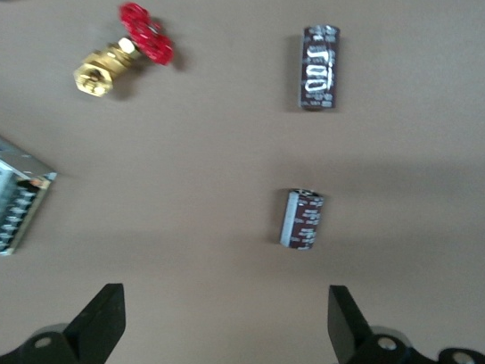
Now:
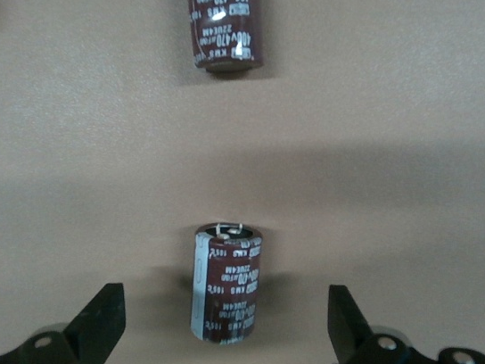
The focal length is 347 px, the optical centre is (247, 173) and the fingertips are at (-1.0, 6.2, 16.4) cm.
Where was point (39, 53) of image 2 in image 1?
[211, 88]
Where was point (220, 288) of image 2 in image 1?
[301, 220]
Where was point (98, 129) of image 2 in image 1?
[237, 132]
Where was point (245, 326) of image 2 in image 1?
[311, 242]
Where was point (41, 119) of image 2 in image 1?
[206, 124]
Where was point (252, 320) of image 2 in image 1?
[314, 240]
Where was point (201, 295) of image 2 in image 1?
[290, 223]
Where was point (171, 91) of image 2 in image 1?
[281, 115]
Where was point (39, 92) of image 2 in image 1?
[207, 109]
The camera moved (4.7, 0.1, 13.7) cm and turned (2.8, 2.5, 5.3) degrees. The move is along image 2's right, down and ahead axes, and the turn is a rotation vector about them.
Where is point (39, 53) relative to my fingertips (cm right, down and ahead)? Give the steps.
Match in image 1: (211, 88)
Lens distortion: small
With the camera's turn undone = (211, 88) rotated by (-2.8, -2.5, -5.3) degrees = (189, 110)
Parallax in x = 189 − 39 = 150 px
Pixels from centre = 189 − 247 = -58 px
Depth = (focal length × move right − pixels from centre × move ahead) ÷ parallax = (347 × 4.7 − (-58) × 13.7) ÷ 150 = (1630.9 − (-794.6)) ÷ 150 = 2425.5 ÷ 150 = 16.2 cm
Right of the camera ≈ -9.9 cm
Down from the camera ≈ -5.6 cm
From the fingertips = (right, down, depth) − fingertips = (-9.9, -5.6, 16.2) − (-1.0, 6.2, 16.4) = (-8.9, -11.8, -0.2) cm
If I closed now, would that point be between the fingertips? no
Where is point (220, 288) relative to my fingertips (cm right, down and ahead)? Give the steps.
Match in image 1: (301, 220)
Lens distortion: small
With the camera's turn undone = (301, 220) rotated by (-2.8, -2.5, -5.3) degrees = (291, 233)
Parallax in x = 291 − 220 = 71 px
Pixels from centre = 291 − 247 = 44 px
Depth = (focal length × move right − pixels from centre × move ahead) ÷ parallax = (347 × 4.7 − 44 × 13.7) ÷ 71 = (1630.9 − 602.8) ÷ 71 = 1028.1 ÷ 71 = 14.5 cm
Right of the camera = (x − centre x) × depth ÷ focal length = (220 − 247) × 14.5 ÷ 347 = -1.1 cm
Down from the camera = (y − centre y) × depth ÷ focal length = (288 − 173) × 14.5 ÷ 347 = 4.8 cm
From the fingertips = (right, down, depth) − fingertips = (-1.1, 4.8, 14.5) − (-1.0, 6.2, 16.4) = (-0.1, -1.4, -1.9) cm
If I closed now, would that point be between the fingertips? maybe
